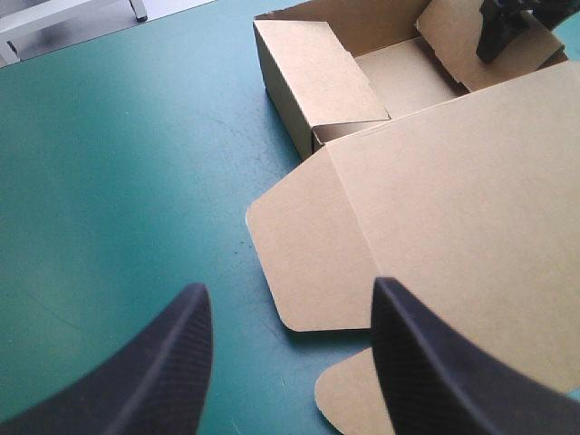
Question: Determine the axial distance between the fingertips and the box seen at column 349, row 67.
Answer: 43.5 cm

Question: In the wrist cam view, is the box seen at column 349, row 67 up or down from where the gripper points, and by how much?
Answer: Up: 2.7 cm

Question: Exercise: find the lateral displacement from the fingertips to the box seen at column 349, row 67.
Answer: Right: 7.5 cm

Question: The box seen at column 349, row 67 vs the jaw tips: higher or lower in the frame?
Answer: Higher

